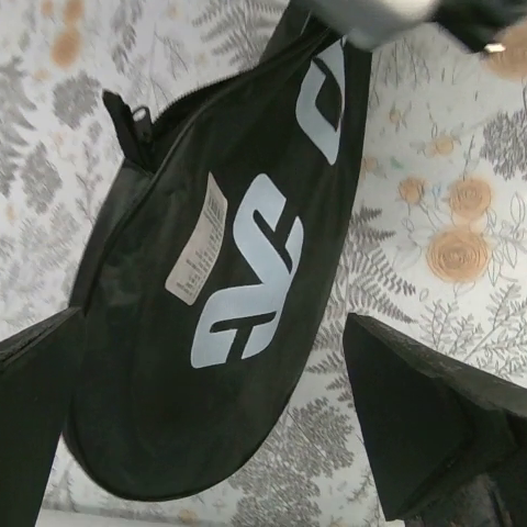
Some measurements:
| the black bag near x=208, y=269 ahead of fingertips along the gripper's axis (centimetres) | 6.3 |
